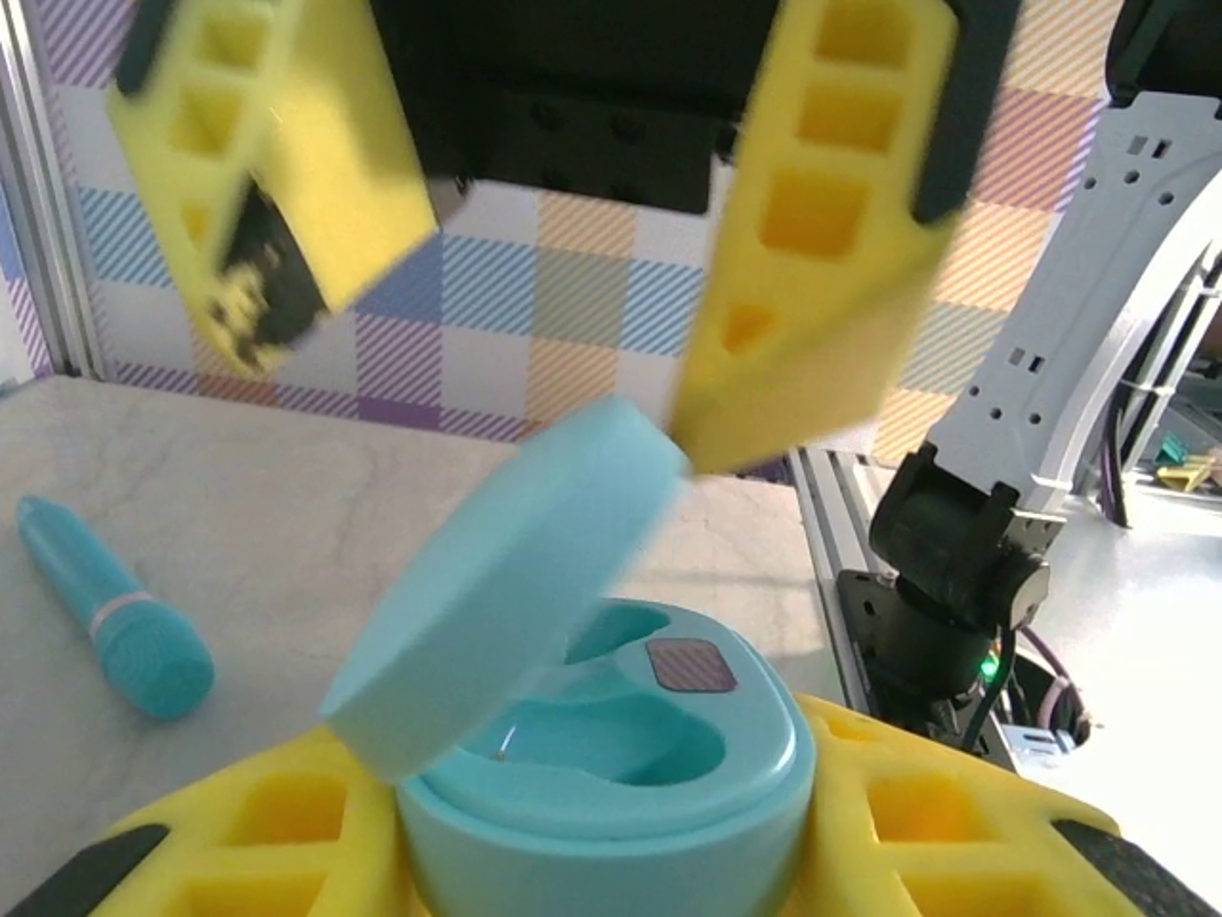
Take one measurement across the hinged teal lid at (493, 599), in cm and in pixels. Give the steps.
True size ≈ 3.8 cm
Endpoints: (354, 752), (653, 425)
Apparent size = √((653 - 354)² + (752 - 425)²) = 443 px
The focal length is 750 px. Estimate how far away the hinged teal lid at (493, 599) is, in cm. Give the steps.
Distance = focal length · true size / apparent size = 750 · 3.8 / 443 = 6.4 cm
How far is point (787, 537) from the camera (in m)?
0.603
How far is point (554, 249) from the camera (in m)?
0.689
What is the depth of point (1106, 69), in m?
0.352
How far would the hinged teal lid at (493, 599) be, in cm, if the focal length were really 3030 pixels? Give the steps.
Distance = focal length · true size / apparent size = 3030 · 3.8 / 443 = 26.0 cm
